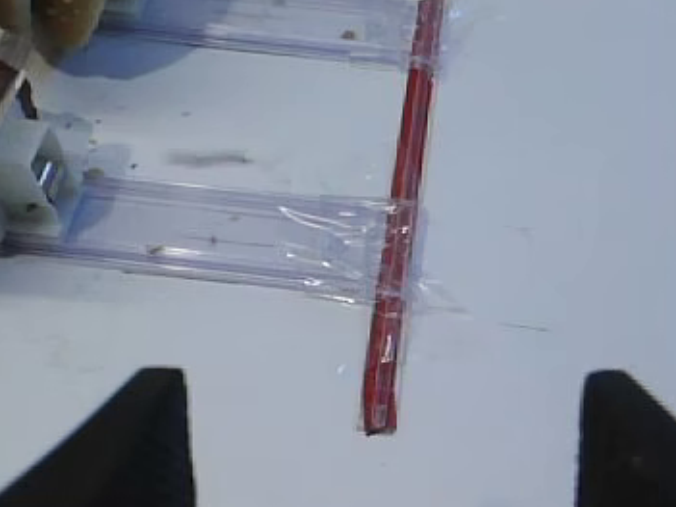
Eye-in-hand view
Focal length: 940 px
the red strip located at (420, 76) lateral displacement from the jaws = 1.6 cm right
the red strip located at (420, 76) forward separation from the gripper tips along the tool axis = 27.4 cm
